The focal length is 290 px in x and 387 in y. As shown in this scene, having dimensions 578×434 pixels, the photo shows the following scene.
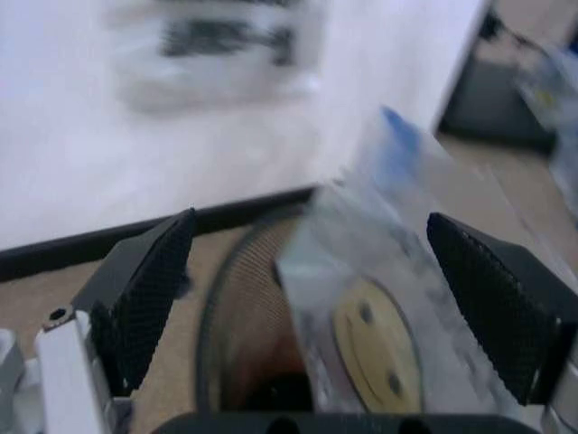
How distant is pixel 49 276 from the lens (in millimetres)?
492

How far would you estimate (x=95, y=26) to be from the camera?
332mm

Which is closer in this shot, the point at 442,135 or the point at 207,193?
the point at 207,193

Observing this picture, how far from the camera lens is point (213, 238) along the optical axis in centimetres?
59.3

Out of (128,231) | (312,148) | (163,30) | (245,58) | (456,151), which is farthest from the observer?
(456,151)

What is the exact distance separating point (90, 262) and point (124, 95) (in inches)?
10.04

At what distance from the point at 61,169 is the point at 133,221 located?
125 mm

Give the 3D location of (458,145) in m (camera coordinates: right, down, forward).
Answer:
(0.543, -0.176, 0.923)

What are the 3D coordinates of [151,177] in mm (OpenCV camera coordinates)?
(-228, -53, 492)

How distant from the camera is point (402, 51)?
59.1cm

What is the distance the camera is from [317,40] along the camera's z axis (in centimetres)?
49.4

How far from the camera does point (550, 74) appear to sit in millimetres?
915

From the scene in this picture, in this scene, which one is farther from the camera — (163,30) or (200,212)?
(200,212)

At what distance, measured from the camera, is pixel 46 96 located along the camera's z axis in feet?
1.207

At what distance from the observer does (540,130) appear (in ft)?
3.044

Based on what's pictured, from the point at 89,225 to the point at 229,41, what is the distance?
326 millimetres

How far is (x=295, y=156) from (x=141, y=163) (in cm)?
29.3

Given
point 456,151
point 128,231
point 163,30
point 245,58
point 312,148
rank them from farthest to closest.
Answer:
point 456,151 > point 312,148 > point 128,231 > point 245,58 > point 163,30

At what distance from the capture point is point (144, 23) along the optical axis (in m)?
0.352

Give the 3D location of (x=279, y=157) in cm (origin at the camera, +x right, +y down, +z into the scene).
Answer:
(-1.5, -9.3, 59.6)

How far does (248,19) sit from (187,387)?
0.407 m

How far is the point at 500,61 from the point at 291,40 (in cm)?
109.7

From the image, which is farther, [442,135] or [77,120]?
[442,135]
